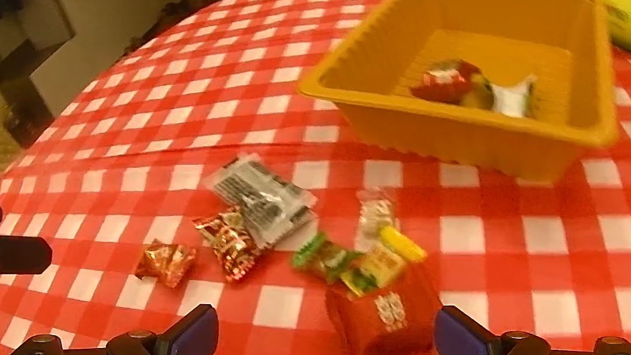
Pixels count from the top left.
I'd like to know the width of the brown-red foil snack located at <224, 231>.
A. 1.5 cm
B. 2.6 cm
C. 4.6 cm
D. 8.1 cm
B. 2.6 cm
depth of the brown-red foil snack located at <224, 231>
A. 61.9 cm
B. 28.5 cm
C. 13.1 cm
B. 28.5 cm
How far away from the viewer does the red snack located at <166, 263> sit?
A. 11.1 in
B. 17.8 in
A. 11.1 in
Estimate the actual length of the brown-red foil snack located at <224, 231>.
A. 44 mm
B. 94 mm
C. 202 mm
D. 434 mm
A. 44 mm
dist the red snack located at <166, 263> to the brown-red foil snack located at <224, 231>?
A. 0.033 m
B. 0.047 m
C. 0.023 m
B. 0.047 m
